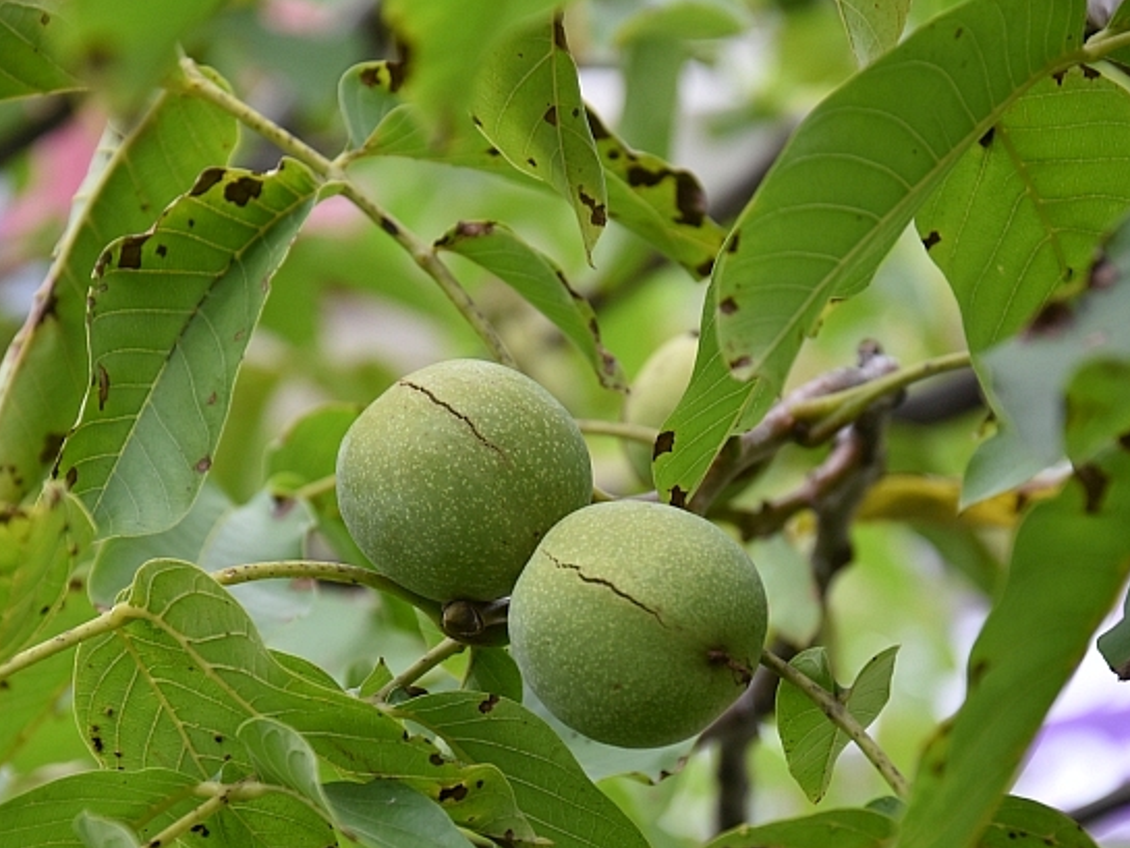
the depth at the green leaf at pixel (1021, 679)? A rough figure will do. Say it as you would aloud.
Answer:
Thirty-three centimetres.
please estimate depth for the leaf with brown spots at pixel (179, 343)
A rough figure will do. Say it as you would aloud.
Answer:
Forty-four centimetres.
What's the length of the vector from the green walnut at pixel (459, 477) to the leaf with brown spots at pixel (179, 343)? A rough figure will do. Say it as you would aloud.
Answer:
Seven centimetres.
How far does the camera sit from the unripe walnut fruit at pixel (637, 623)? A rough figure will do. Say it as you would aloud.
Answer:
Thirty-nine centimetres.
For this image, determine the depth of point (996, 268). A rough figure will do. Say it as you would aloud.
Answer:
Forty-four centimetres.
